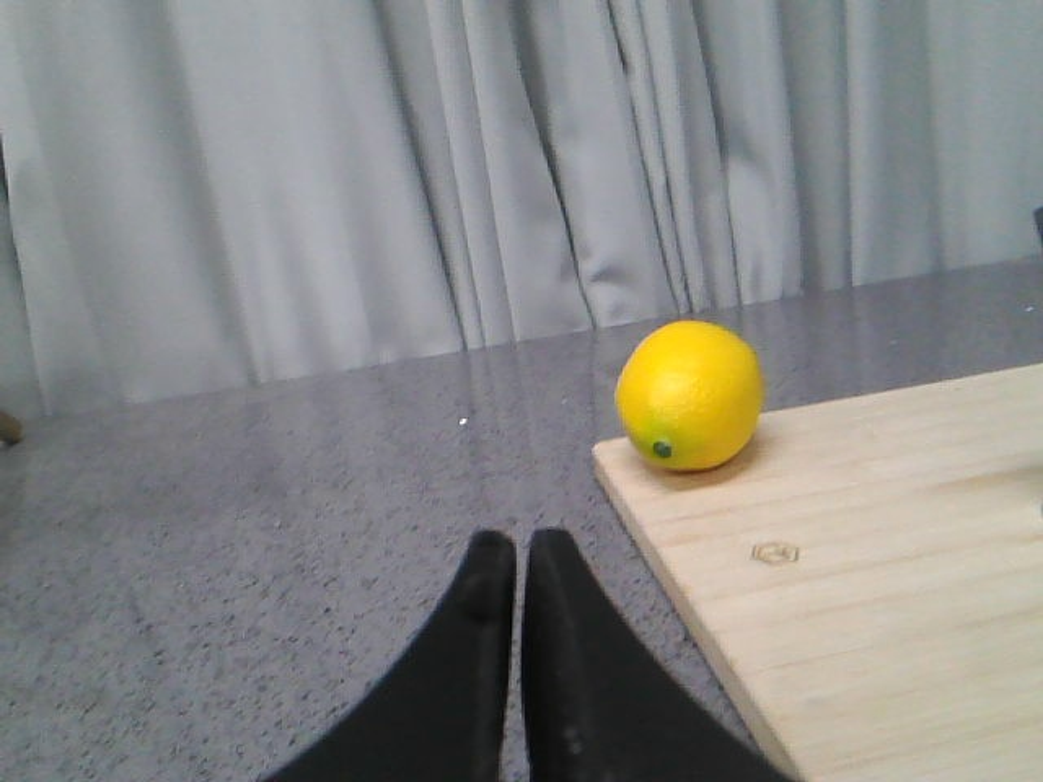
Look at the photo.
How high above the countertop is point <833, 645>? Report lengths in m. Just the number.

0.019

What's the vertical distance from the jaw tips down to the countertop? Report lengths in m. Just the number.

0.121

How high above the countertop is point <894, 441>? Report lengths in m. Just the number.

0.018

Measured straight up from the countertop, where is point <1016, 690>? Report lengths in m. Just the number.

0.018

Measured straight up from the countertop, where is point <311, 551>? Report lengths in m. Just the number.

0.000

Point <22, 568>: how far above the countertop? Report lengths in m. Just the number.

0.000

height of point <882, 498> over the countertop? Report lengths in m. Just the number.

0.018

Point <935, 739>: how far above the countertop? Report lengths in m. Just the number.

0.018

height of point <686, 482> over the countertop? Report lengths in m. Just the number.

0.020

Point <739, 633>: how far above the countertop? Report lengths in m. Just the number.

0.019

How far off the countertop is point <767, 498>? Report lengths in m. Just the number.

0.019

